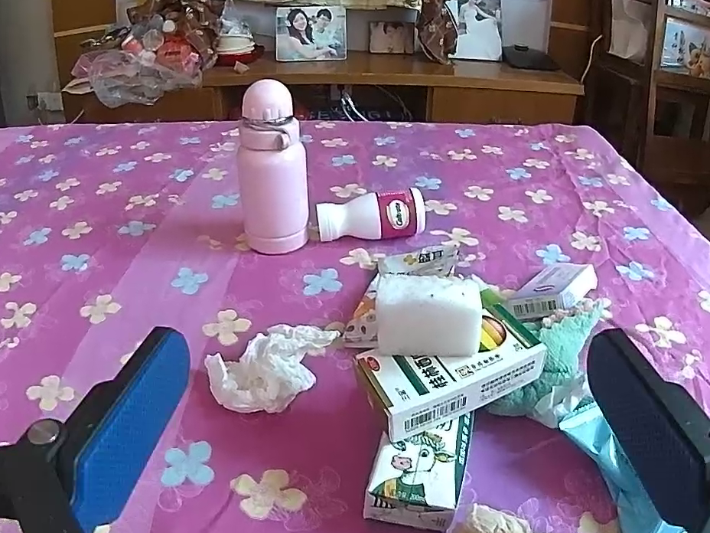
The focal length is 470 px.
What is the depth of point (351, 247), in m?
0.487
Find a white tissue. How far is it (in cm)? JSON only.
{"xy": [268, 374], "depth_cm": 28.6}
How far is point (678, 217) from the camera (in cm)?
56.7
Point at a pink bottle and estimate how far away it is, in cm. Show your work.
Position in the image: (272, 171)
Edges: (266, 80), (278, 254)
Size in pixels = √((278 − 266)² + (254 − 80)²) = 174 px
True size ≈ 17.2 cm
Distance = focal length × true size / size in pixels = 470 × 17.2 / 174 = 46.5 cm
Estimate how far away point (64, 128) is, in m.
0.831
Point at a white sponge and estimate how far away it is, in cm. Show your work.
Position in the image: (425, 315)
Edges: (377, 314), (481, 316)
Size in pixels = √((481 − 377)² + (316 − 314)²) = 104 px
True size ≈ 5.7 cm
Distance = focal length × true size / size in pixels = 470 × 5.7 / 104 = 25.8 cm
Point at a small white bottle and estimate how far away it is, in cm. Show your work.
Position in the image: (392, 212)
Edges: (318, 224), (425, 210)
Size in pixels = √((425 − 318)² + (224 − 210)²) = 108 px
True size ≈ 11.0 cm
Distance = focal length × true size / size in pixels = 470 × 11.0 / 108 = 47.9 cm
